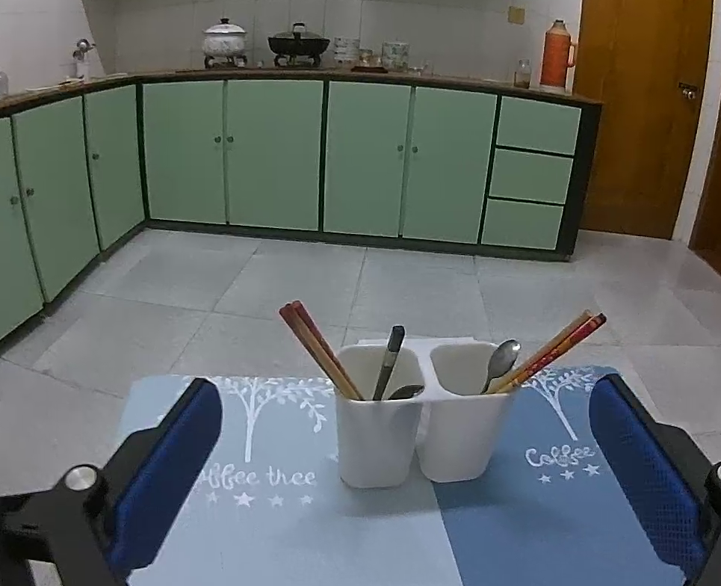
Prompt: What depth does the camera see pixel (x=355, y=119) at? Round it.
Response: That's 1.8m.

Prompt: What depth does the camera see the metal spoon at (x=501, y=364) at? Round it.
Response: That's 0.4m.

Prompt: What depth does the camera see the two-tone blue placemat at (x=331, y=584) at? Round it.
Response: That's 0.3m.

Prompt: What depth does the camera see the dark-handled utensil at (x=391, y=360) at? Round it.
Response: That's 0.3m.

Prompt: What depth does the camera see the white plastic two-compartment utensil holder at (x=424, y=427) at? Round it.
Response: That's 0.4m.

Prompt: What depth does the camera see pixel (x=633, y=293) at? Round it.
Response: That's 1.8m.

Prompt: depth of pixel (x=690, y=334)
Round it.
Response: It's about 1.5m away.

